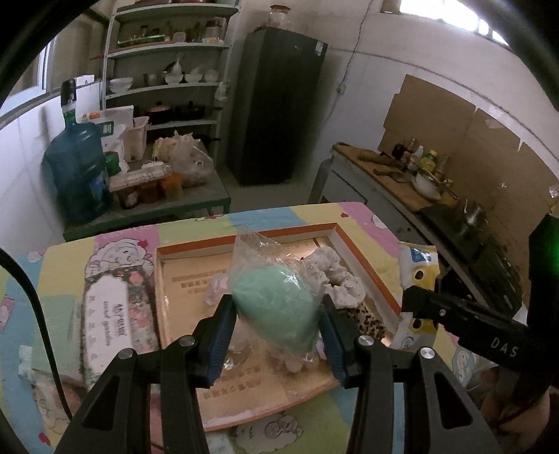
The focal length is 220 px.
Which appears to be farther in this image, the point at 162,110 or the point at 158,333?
the point at 162,110

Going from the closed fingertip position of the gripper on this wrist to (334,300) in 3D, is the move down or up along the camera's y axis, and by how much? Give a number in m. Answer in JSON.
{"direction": "down", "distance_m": 0.031}

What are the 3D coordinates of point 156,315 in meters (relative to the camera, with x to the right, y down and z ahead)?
(-0.132, 0.077, 0.198)

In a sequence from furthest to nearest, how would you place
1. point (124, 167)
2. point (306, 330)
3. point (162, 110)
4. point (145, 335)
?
point (162, 110) → point (124, 167) → point (145, 335) → point (306, 330)

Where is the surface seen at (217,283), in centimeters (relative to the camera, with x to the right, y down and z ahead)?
(-6.8, 4.5, 23.5)

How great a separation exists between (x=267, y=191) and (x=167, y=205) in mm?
1252

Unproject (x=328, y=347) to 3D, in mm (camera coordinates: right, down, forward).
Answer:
(23, 47, 87)

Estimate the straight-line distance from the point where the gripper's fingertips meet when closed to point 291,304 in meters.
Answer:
0.03

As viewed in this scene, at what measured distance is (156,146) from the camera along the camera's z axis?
3.510 ft

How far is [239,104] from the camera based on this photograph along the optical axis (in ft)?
5.08

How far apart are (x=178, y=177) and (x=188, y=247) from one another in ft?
2.15

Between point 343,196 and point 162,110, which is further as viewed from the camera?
point 162,110

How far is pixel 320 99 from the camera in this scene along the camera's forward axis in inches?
65.32

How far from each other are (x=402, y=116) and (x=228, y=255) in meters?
1.47

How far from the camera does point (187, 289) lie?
25.5 cm

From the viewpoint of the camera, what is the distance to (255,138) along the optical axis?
1.64m

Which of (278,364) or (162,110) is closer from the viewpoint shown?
(278,364)

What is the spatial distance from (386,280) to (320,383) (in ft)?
0.72

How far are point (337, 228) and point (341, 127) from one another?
5.311ft

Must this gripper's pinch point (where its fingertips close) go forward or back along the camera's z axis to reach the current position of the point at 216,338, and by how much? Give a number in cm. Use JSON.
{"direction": "back", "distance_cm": 5.0}

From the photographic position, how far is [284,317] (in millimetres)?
97

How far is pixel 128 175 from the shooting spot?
0.70 metres

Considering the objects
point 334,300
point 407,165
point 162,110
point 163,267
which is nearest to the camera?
point 334,300

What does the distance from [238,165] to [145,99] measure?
1086 millimetres

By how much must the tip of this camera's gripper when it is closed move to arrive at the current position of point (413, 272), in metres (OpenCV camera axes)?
(0.115, -0.011, 0.024)

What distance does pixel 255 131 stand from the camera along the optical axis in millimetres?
1595

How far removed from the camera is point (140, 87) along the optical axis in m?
1.09
